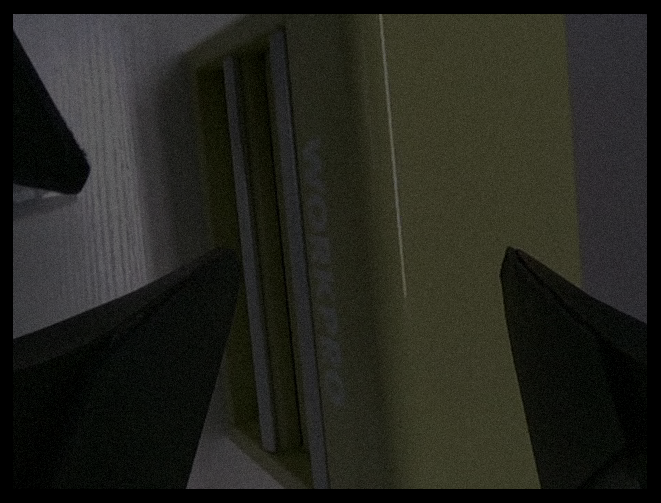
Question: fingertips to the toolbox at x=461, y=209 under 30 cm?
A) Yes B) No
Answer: A) Yes

